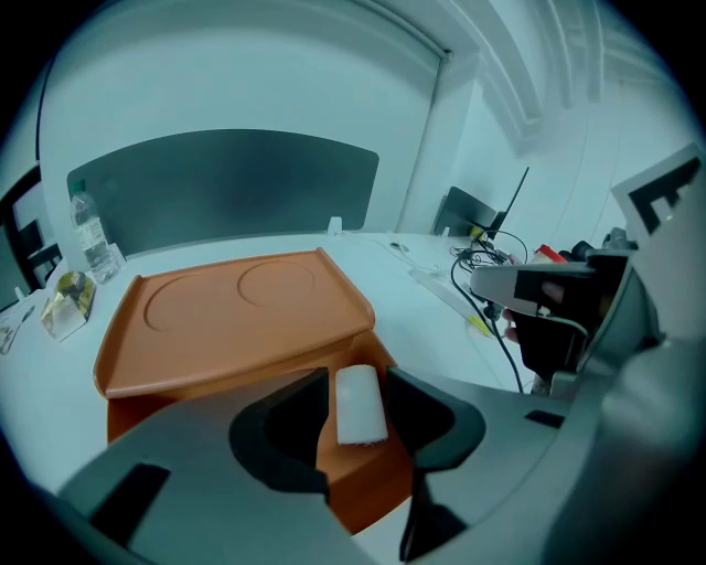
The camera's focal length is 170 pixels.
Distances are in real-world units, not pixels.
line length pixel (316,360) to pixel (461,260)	61.8 cm
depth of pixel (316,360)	18.3 cm
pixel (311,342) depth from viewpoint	13.2 cm
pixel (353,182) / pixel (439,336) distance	43.8 cm
